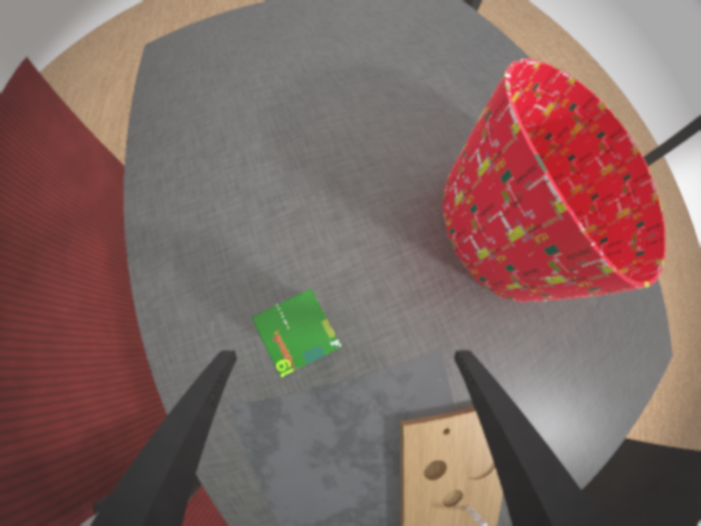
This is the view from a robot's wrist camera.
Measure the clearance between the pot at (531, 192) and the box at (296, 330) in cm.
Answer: approx. 14.1 cm
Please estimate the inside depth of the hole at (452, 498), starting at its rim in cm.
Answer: approx. 0.7 cm
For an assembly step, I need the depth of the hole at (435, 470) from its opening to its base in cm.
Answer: approx. 1.2 cm
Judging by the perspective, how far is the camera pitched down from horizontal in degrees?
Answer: approx. 75 deg
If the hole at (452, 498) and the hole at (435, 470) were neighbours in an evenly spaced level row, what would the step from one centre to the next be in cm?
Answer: approx. 4.9 cm
